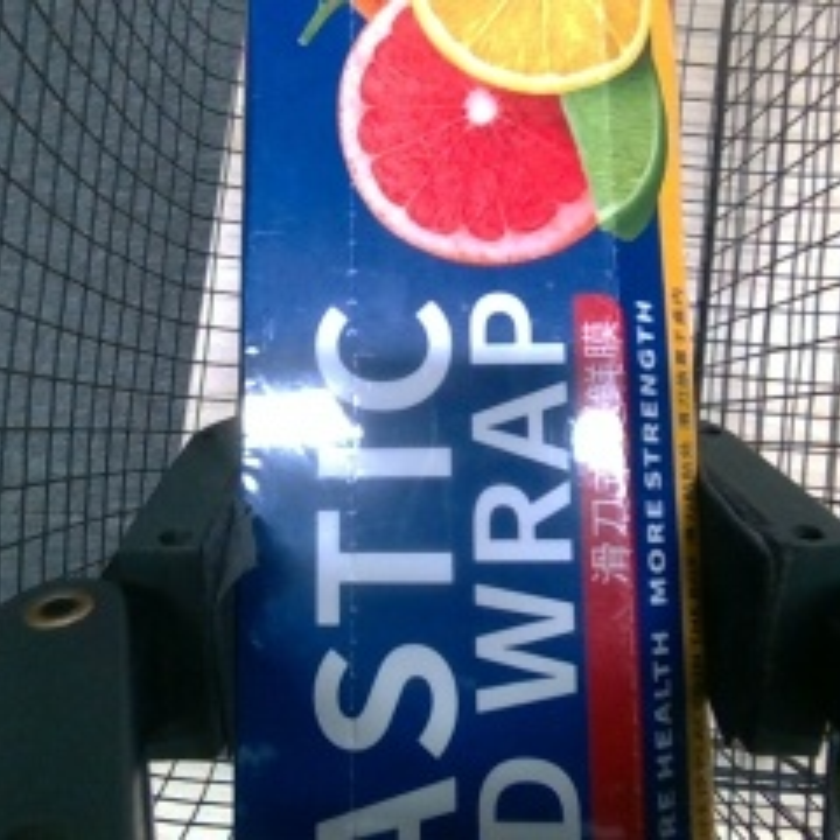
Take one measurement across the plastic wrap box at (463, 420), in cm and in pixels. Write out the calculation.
True size: about 4.1 cm
Opposite edges: (239, 420), (694, 420)
Size in the image = 694 - 239 = 455 px
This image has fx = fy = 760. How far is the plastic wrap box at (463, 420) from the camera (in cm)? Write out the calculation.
Depth = focal length * true size / size in the image = 760 * 4.1 / 455 = 6.8 cm
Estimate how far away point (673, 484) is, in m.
0.07
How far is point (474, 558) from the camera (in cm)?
6.6
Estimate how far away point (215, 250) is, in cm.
30.7
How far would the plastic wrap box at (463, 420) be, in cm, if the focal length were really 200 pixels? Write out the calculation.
Depth = focal length * true size / size in the image = 200 * 4.1 / 455 = 1.8 cm
